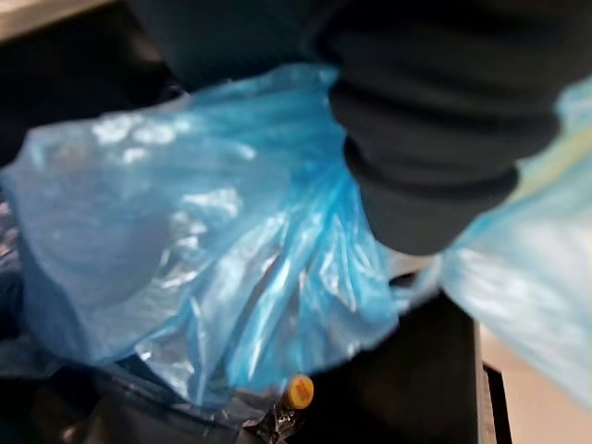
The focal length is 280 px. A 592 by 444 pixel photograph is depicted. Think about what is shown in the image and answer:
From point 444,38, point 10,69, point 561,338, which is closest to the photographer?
point 444,38

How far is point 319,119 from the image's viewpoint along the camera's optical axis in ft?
0.281

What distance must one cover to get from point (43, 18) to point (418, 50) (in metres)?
0.119

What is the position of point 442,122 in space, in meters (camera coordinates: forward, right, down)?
(0.074, 0.036, -0.028)

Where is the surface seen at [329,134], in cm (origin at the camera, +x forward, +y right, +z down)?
(8.8, 0.8, -3.0)

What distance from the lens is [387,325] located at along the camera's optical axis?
116 millimetres

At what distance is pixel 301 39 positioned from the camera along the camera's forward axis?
82mm

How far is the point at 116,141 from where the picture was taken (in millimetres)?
86

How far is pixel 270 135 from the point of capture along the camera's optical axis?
89mm

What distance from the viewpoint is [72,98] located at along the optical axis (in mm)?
90

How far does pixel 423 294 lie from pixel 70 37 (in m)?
0.167

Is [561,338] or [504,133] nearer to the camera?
[504,133]

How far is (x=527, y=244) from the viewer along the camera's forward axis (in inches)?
5.47

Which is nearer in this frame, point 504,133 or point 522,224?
point 504,133

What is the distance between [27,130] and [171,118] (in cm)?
4.2

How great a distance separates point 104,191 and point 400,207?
0.093m

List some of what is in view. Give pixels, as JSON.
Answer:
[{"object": "orange cap", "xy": [298, 389]}]

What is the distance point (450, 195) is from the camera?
0.239 feet
